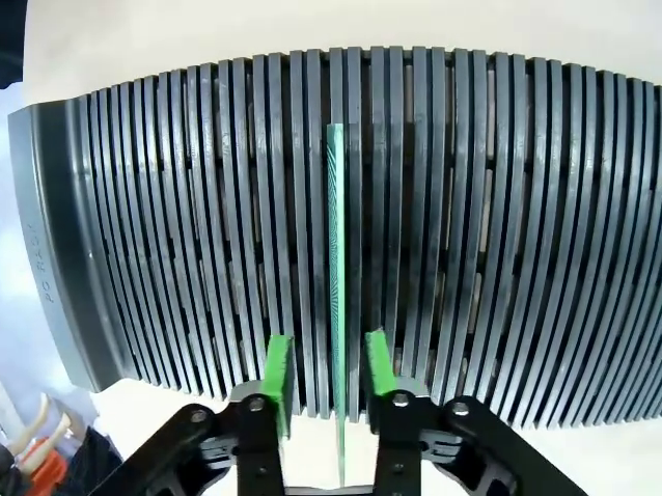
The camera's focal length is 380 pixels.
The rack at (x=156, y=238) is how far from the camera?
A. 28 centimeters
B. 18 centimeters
B
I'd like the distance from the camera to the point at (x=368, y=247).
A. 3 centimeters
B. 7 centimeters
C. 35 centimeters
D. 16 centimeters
D
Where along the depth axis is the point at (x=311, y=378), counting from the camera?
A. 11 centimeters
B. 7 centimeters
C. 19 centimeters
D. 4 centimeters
C
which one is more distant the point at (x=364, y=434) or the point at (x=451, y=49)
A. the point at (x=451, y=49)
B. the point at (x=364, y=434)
B
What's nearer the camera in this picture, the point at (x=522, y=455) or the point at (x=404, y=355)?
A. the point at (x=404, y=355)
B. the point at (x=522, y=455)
B
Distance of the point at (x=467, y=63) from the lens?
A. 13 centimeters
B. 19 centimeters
A
